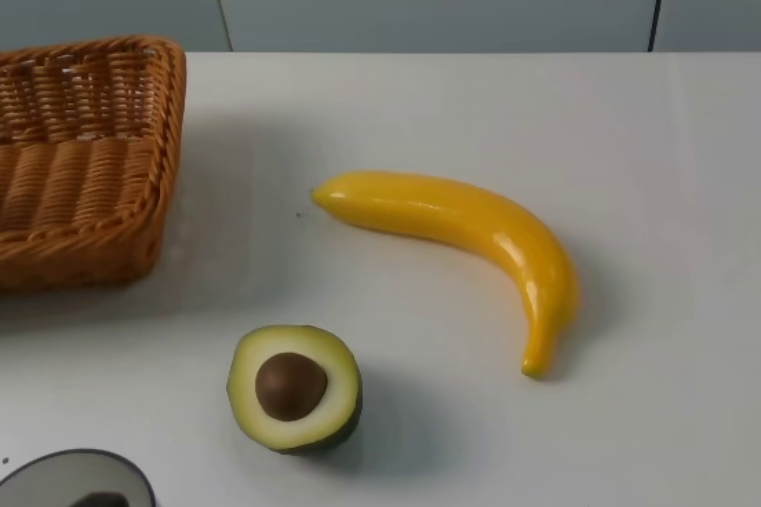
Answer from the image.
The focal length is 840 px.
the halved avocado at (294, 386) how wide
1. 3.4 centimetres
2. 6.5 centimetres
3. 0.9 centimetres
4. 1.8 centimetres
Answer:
2
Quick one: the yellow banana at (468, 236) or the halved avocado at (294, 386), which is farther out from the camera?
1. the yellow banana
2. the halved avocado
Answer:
1
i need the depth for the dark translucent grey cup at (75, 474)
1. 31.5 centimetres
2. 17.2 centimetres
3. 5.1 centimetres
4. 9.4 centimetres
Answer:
1
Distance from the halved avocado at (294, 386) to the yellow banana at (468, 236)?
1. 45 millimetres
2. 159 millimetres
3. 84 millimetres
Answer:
2
